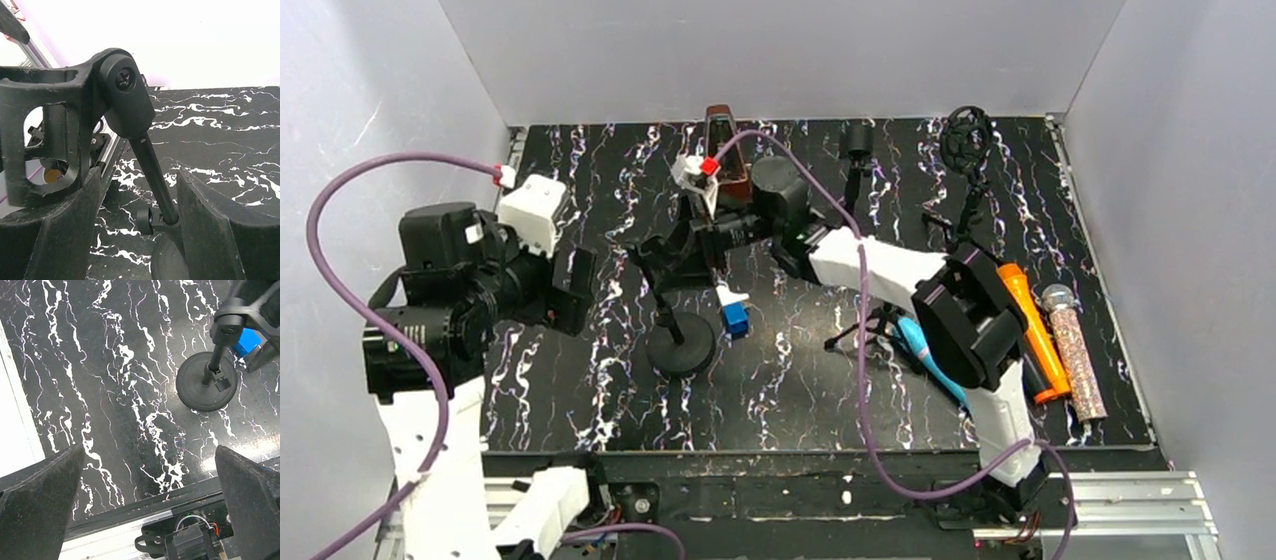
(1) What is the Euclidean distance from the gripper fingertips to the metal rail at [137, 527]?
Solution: ~37.1 cm
